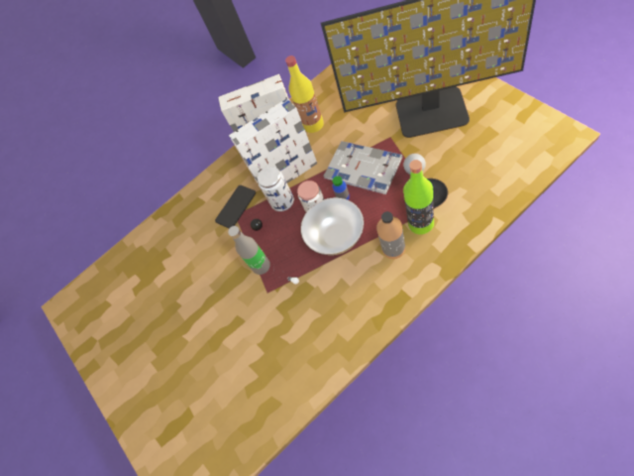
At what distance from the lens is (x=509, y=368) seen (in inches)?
76.69

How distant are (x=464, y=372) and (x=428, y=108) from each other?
1.039 meters

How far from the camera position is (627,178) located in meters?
2.196

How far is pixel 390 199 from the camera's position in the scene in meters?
1.549

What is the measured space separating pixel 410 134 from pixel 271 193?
502 mm

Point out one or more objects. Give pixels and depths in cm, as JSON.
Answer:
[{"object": "bottle", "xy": [304, 98], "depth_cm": 159.8}]

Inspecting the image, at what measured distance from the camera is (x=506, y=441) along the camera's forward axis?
1835 mm

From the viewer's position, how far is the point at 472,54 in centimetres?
145.7

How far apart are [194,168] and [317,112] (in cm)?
131.2

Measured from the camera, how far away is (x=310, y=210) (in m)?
1.519

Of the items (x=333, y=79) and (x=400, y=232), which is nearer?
(x=400, y=232)

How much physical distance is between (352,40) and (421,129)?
1.328 ft

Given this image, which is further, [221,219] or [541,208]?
[541,208]

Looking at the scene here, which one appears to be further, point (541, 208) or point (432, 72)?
point (541, 208)

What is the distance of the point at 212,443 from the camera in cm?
132.9

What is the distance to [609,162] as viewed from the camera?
225.0 cm

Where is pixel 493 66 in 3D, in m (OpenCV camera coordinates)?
(0.536, -0.518, 1.509)

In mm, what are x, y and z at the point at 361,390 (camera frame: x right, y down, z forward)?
(180, 622, 2037)
